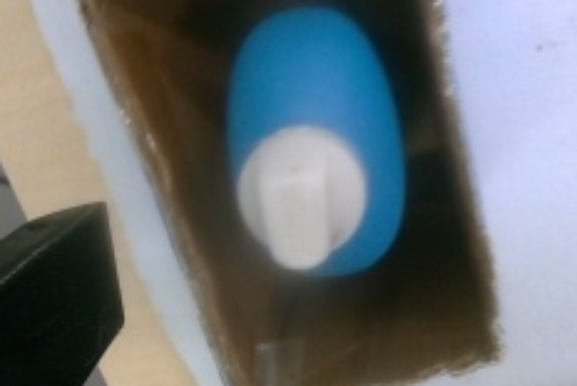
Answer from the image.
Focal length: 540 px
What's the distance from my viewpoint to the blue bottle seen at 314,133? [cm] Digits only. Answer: 13.5
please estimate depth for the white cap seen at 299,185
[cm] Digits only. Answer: 12.8
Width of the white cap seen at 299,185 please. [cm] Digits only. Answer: 3.1
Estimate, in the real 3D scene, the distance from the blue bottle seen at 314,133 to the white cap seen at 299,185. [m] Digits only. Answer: 0.015
